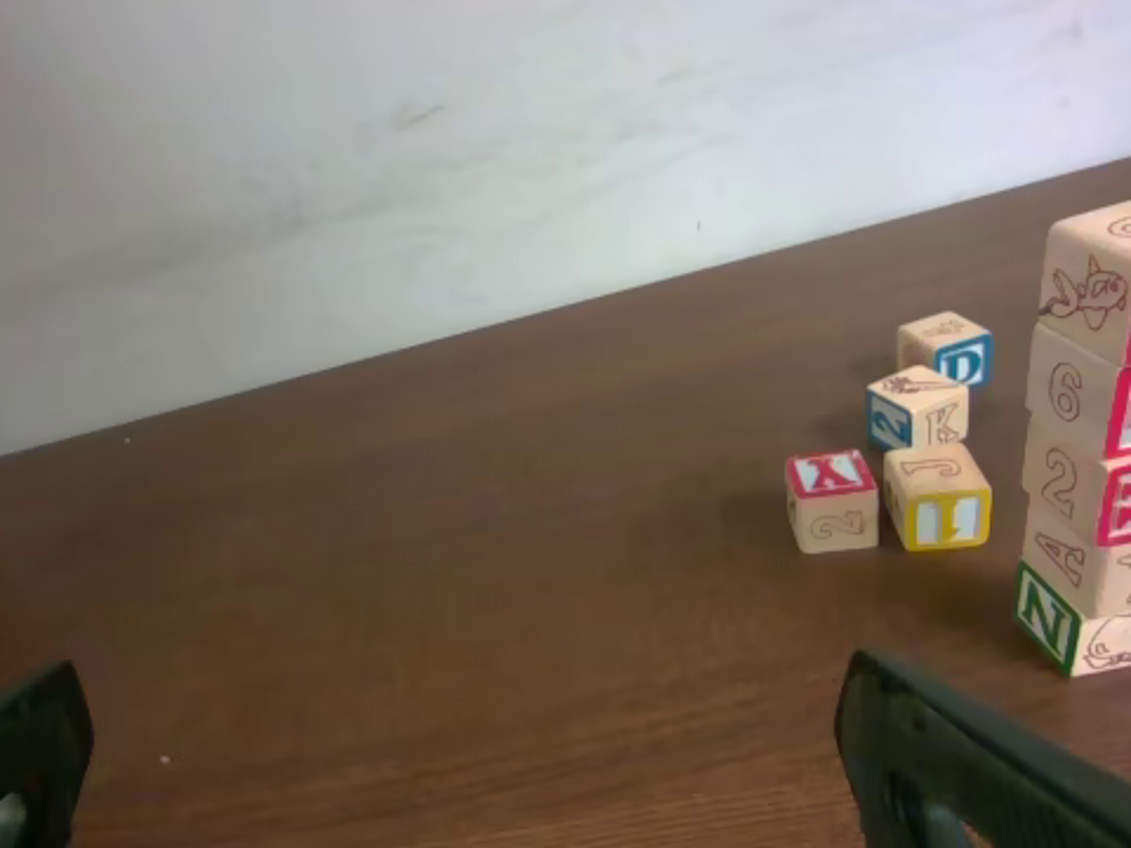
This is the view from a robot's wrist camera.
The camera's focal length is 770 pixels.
Where should a robot be, right or left of the tower, to push it away from the side edge of the picture it's nearest?
Right.
If you spun the picture half a turn, which of the tower or the green-lettered block at (x=1094, y=630) would sit lower in the frame?
The tower.
If the aim is to nudge the tower so it ends up nearer the red-marked block at (x=832, y=500), should the gripper contact the tower on its right or left side from the camera's perspective?
Right.
To make the red-marked block at (x=832, y=500) as far from the camera as the tower, which way would the red-marked block at (x=832, y=500) need to move, away from the camera or toward the camera?
Toward the camera.
If the image were spun a whole turn in its own plane, would the green-lettered block at (x=1094, y=630) lie to the right or left of the red-marked block at (x=832, y=500)?
Right.
If the two vertical halves of the frame changed places, would the green-lettered block at (x=1094, y=630) be found to the right of the centre line?
No.
